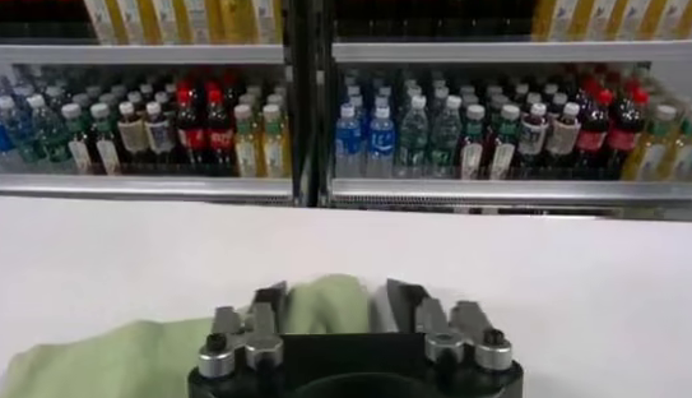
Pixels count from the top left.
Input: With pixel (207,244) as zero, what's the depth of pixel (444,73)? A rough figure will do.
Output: 91 cm.
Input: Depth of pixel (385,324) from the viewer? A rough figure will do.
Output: 24 cm.
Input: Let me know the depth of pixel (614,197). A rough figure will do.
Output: 102 cm.
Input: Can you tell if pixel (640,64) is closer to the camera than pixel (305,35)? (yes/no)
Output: No.
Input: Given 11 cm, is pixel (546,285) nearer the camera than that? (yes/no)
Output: No.
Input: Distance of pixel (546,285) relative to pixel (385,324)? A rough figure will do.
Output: 9 cm.
